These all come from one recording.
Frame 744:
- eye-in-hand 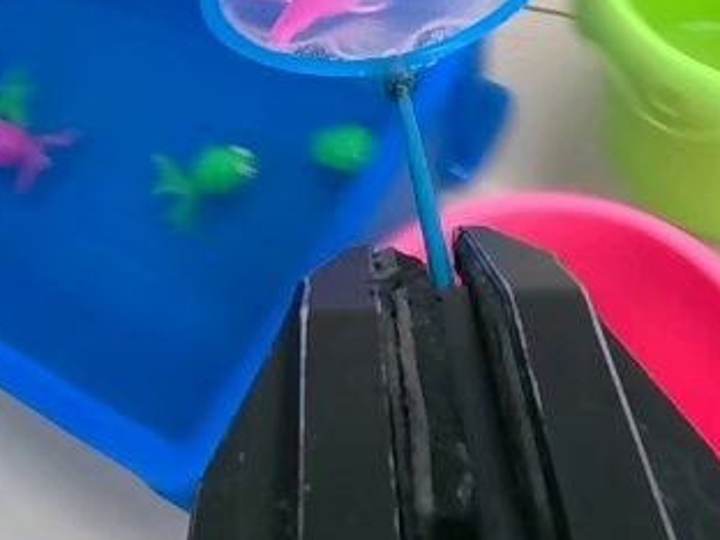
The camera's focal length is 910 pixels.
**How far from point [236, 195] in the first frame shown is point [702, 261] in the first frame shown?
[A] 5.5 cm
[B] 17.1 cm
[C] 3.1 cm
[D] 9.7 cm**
B

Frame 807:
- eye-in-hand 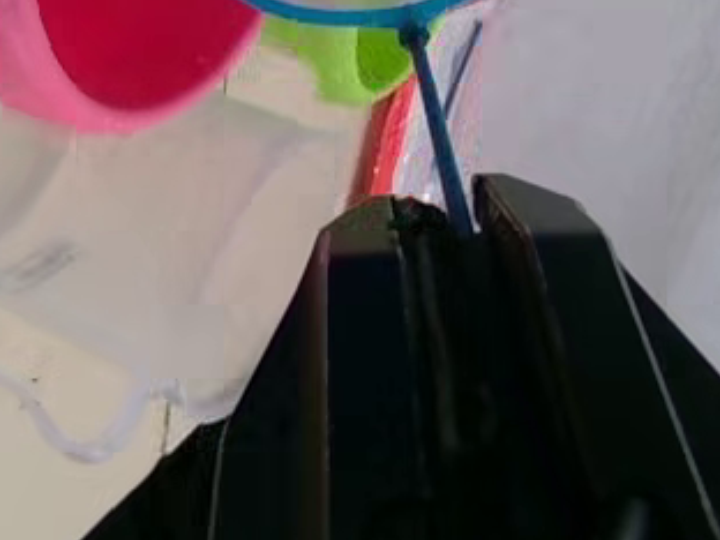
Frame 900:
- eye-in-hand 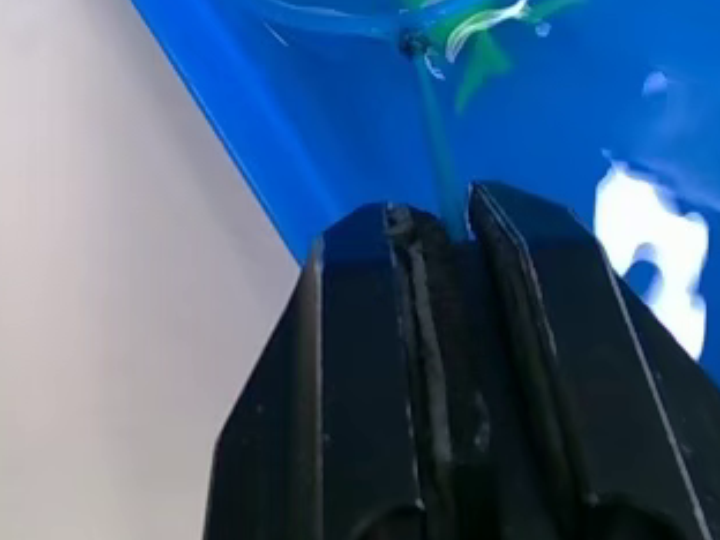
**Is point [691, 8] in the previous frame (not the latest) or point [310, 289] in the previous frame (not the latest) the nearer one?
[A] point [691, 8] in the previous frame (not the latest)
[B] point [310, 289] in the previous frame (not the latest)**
B

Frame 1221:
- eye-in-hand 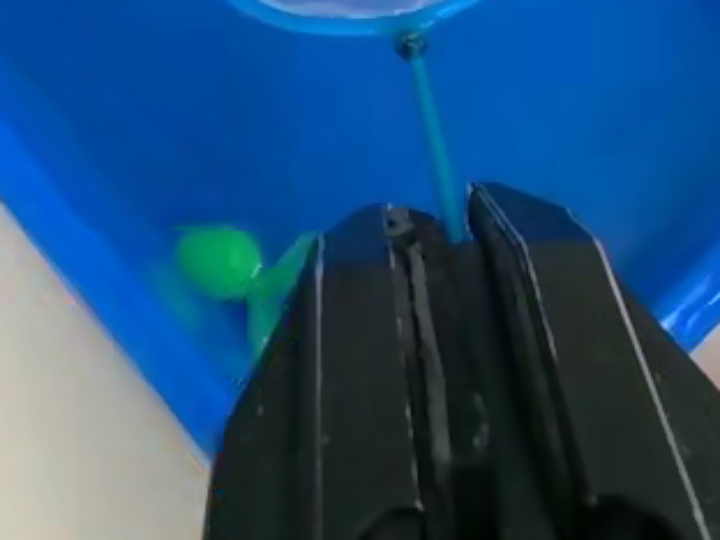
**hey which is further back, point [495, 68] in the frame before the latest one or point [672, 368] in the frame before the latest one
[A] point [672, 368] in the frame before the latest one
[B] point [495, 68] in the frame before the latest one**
B

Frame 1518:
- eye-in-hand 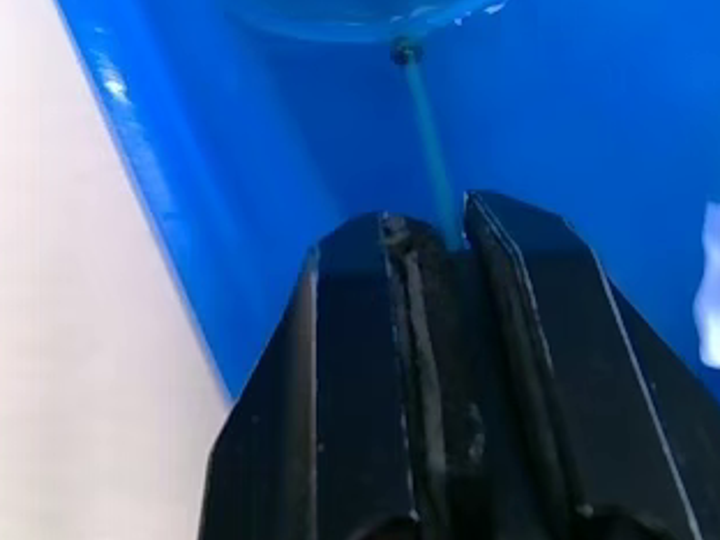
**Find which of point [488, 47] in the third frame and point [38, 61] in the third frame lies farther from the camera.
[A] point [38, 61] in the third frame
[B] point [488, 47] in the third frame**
A

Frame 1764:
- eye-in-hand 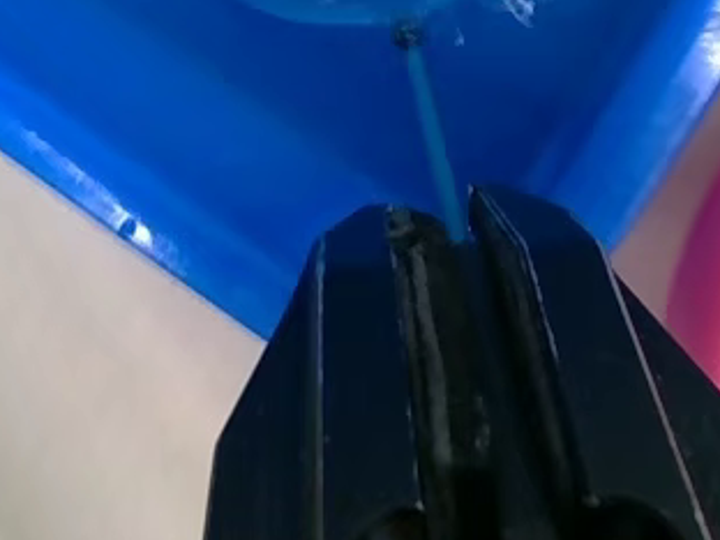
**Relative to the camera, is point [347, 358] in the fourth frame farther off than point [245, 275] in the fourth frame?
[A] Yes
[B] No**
B

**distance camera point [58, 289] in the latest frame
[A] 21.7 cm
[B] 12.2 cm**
A

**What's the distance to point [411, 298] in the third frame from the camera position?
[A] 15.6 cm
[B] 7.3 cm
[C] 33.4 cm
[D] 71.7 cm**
B

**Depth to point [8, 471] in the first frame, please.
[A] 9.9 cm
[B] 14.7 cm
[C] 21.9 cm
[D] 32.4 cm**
D

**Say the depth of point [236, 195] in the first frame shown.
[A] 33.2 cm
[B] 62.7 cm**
A

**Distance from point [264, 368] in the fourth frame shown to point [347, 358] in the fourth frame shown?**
0.7 cm

